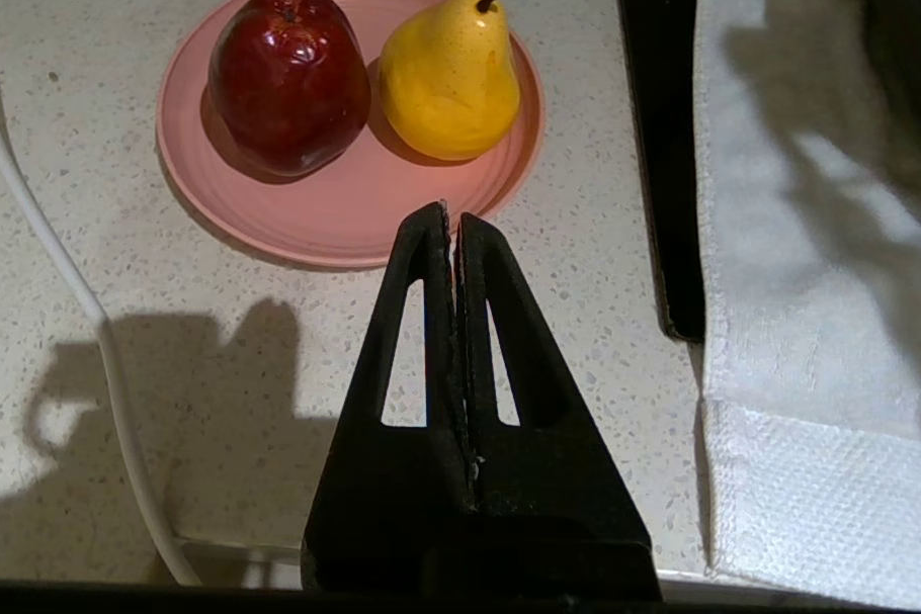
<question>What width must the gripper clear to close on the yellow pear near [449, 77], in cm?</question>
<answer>6.6cm</answer>
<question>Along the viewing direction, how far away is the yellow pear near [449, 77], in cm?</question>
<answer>29.3cm</answer>
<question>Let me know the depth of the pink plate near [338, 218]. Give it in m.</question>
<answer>0.326m</answer>
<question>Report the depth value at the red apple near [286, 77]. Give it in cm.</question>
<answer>27.5cm</answer>
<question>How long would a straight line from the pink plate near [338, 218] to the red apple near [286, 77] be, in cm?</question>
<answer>7.8cm</answer>
